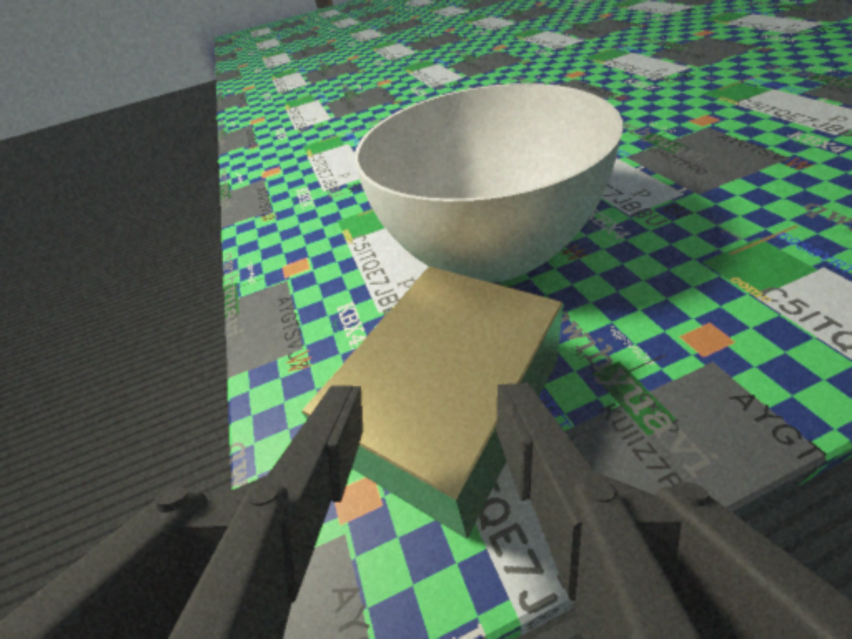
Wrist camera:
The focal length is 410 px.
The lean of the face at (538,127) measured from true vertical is 12°.
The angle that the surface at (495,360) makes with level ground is 0°.
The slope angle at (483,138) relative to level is 73°.
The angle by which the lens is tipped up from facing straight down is 45°.
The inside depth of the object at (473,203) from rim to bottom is 7.6 cm.
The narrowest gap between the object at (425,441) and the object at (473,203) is 1.0 cm.
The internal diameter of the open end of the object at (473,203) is 14.6 cm.
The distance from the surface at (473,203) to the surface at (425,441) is 10.7 cm.
